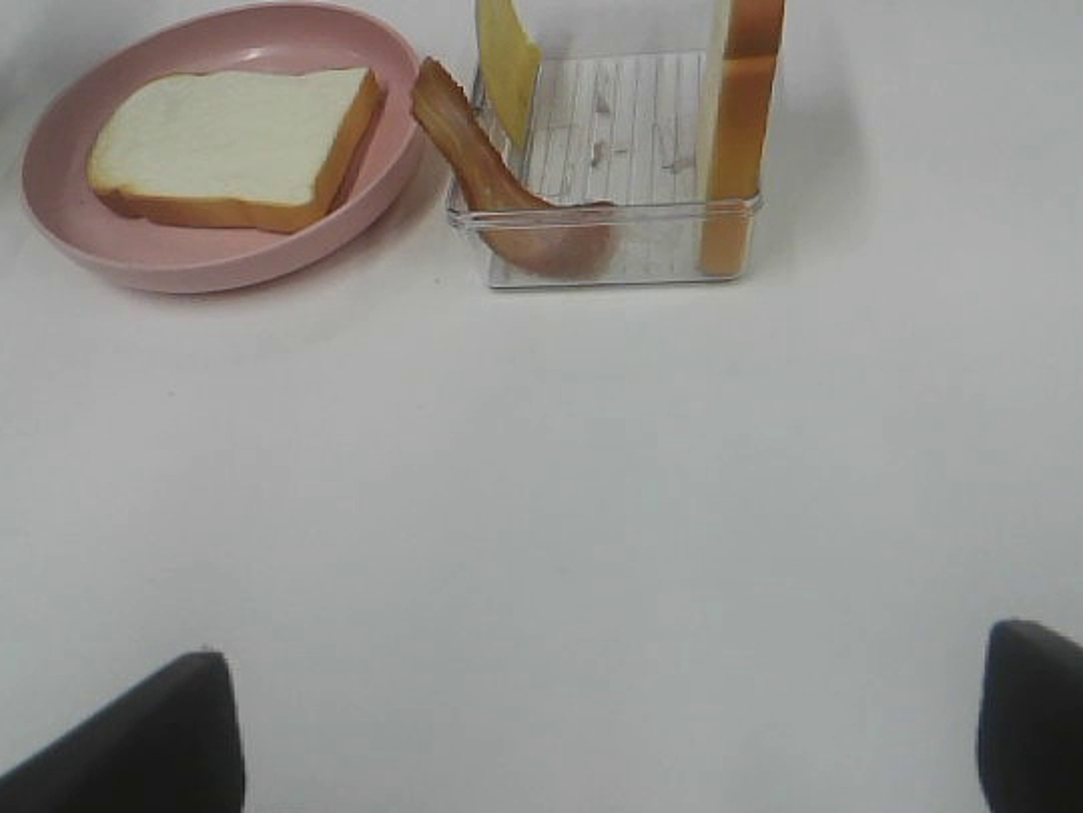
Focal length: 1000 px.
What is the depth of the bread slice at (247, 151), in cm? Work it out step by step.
Actual size ~ 13.4 cm
Endpoints: (88, 156), (355, 148)
Size in pixels = sqrt((355 - 88)**2 + (156 - 148)**2) = 267 px
Depth = focal length * actual size / size in pixels = 1000 * 13.4 / 267 = 50.2 cm
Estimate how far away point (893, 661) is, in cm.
33.9
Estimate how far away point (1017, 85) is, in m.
0.50
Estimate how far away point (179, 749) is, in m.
0.10
